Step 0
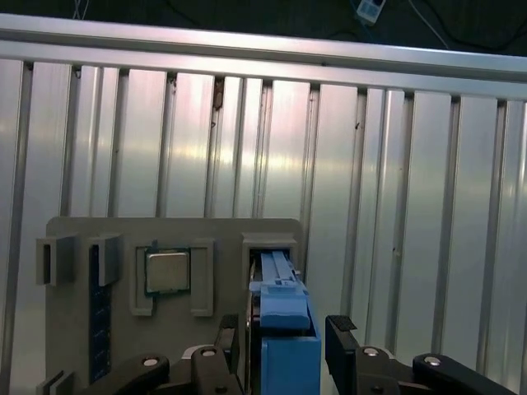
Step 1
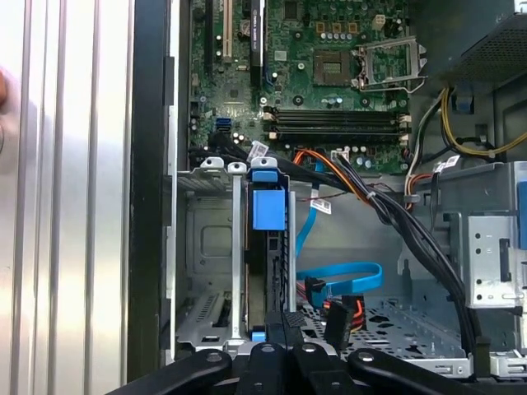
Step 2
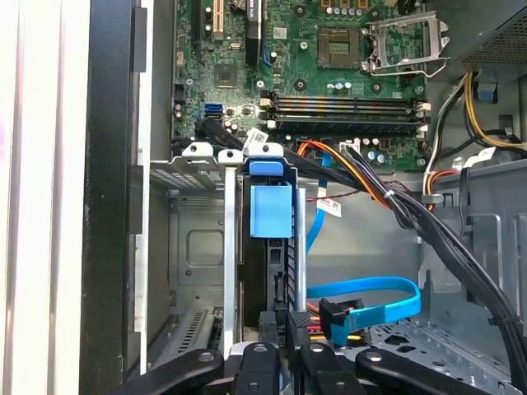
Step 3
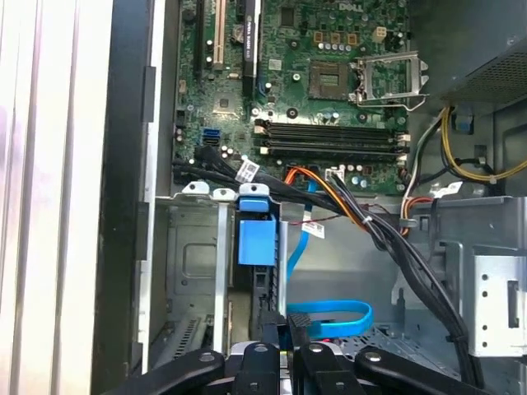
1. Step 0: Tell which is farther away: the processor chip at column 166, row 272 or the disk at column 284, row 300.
The processor chip.
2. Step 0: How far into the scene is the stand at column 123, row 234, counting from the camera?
About 26.0 centimetres.
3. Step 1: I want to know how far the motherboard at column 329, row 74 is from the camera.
About 36.3 centimetres.
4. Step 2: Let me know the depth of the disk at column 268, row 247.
About 16.9 centimetres.
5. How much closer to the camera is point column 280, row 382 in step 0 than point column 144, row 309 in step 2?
3.9 centimetres.
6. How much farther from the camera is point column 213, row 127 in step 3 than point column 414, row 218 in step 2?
8.2 centimetres.
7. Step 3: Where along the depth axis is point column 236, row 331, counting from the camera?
About 19.6 centimetres.
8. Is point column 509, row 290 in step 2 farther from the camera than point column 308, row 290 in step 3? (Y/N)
N.
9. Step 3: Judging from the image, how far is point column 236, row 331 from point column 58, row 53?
About 34.9 centimetres.
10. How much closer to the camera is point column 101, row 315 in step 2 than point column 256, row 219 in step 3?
5.5 centimetres.
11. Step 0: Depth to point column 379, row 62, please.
About 27.0 centimetres.
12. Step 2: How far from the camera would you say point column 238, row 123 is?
About 30.6 centimetres.
